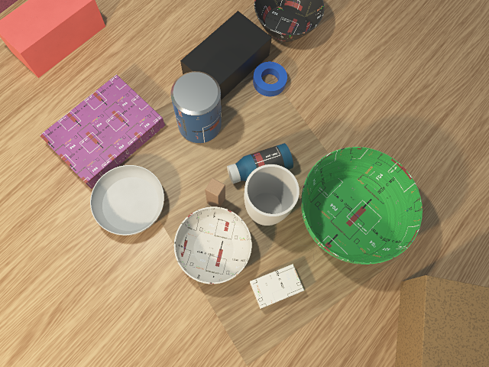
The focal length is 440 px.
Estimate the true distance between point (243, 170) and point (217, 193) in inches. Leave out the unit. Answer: 2.9
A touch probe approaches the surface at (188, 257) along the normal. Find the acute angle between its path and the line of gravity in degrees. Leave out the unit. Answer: 37
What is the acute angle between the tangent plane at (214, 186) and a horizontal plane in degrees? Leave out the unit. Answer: 0
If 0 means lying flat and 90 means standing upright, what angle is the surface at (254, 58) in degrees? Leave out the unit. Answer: 89
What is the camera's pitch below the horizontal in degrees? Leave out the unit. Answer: 71
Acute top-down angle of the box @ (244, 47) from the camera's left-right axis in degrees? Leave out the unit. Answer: 47
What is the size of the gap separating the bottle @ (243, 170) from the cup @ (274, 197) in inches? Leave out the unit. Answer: 0.4
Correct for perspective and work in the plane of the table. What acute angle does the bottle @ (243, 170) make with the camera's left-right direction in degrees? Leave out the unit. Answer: 20
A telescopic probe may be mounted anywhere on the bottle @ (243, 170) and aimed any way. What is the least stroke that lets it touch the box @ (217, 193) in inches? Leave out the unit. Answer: 0.9
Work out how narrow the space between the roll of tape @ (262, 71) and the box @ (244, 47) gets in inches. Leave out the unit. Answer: 0.3
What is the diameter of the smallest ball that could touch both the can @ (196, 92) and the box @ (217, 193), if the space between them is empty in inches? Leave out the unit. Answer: 3.4
